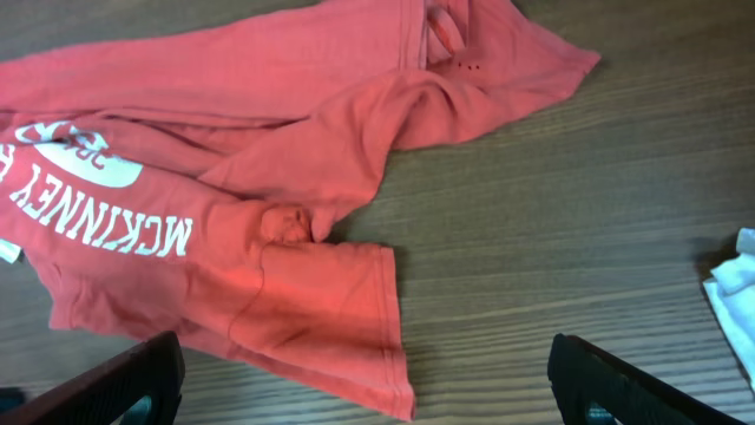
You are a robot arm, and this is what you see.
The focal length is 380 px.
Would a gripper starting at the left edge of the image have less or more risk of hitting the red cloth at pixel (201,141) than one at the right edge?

more

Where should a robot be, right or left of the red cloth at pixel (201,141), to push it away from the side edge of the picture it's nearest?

left

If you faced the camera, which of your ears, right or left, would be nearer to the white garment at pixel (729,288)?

left

